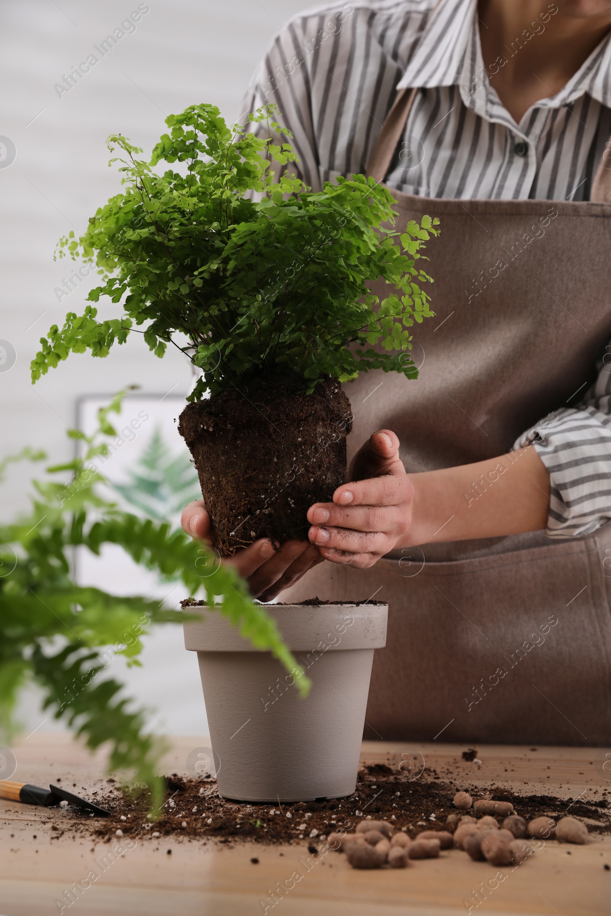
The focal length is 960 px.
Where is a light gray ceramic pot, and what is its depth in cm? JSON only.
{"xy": [274, 706], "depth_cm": 71.2}
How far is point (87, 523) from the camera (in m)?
0.522
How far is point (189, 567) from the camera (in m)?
0.501
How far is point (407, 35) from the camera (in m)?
1.058
